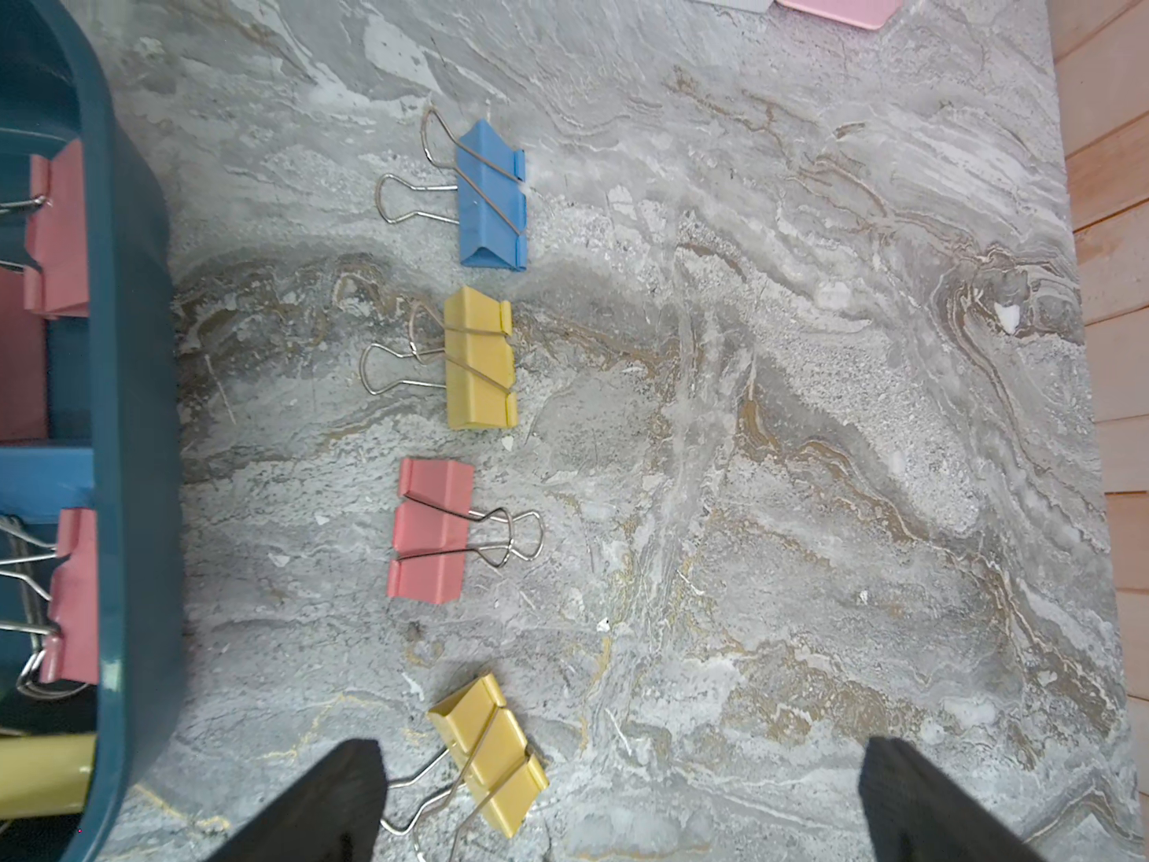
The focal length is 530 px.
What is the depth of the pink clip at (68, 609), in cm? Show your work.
True size: about 5.1 cm
Opposite edges: (68, 508), (68, 679)
Apparent size = 679 - 508 = 171 px
Distance from the camera = focal length * true size / apparent size = 530 * 5.1 / 171 = 15.8 cm
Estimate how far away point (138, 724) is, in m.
0.137
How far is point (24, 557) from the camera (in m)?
0.162
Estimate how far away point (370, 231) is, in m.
0.220
